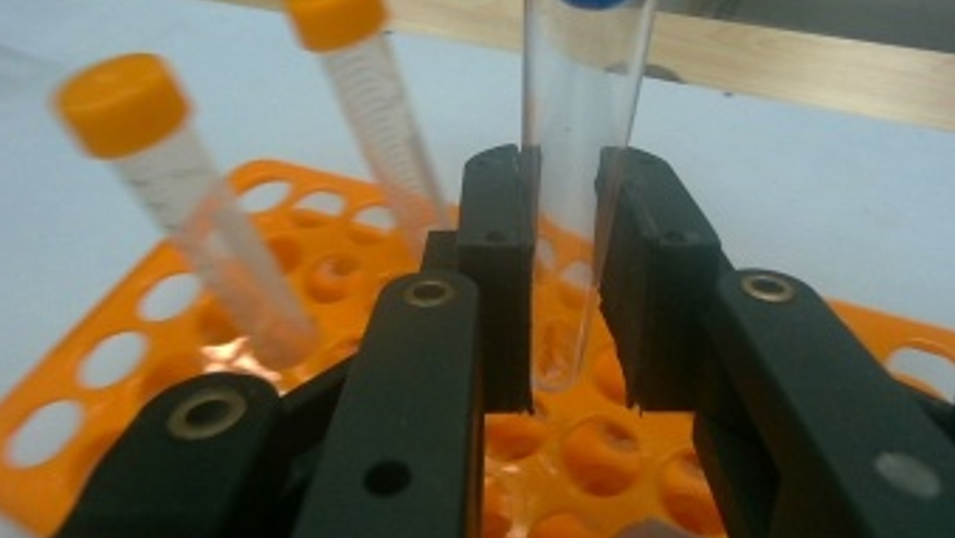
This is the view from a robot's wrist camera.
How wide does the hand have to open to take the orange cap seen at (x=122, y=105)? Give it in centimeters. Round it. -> roughly 2 centimeters
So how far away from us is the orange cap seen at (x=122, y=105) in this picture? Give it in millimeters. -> roughly 109 millimeters
